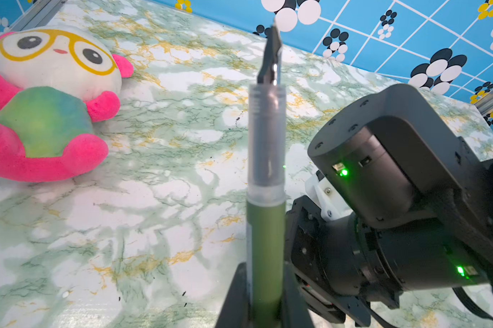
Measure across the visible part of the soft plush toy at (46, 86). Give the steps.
True size: about 17.3 cm
Edges: (17, 180), (65, 26)
Size in pixels = sqrt((65 - 17)^2 + (180 - 26)^2) = 161 px
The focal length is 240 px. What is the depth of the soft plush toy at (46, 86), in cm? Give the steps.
Distance from the camera = focal length * true size / size in pixels = 240 * 17.3 / 161 = 25.8 cm
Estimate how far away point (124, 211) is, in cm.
27.6
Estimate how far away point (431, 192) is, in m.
0.124
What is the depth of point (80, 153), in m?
0.241
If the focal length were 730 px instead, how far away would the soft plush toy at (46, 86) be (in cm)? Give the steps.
Distance from the camera = focal length * true size / size in pixels = 730 * 17.3 / 161 = 78.4 cm
